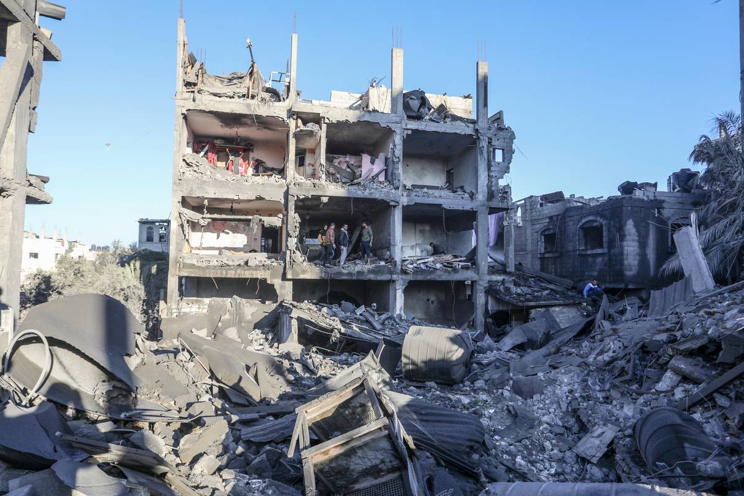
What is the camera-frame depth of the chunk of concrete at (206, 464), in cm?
552.7
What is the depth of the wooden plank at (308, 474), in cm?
441.8
